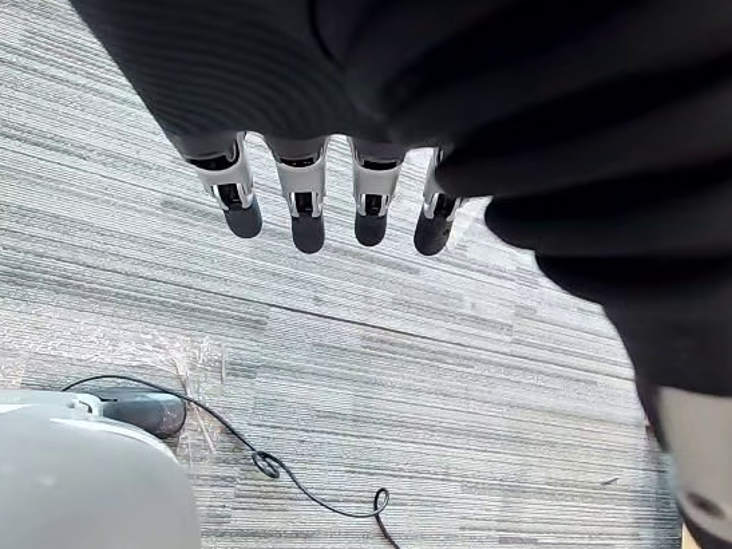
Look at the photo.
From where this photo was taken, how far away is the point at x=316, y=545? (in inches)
24.6
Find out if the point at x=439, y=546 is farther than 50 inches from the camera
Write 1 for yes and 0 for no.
0
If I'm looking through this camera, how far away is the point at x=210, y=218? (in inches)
24.3
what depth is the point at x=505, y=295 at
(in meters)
0.798
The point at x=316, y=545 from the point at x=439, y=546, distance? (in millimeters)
223
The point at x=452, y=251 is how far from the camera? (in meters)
0.762
